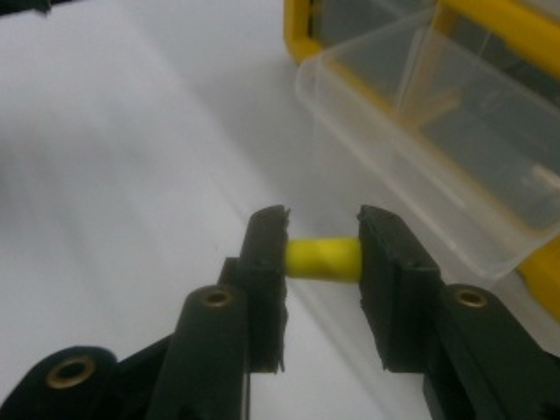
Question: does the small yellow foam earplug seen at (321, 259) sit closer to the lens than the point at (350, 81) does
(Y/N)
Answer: Y.

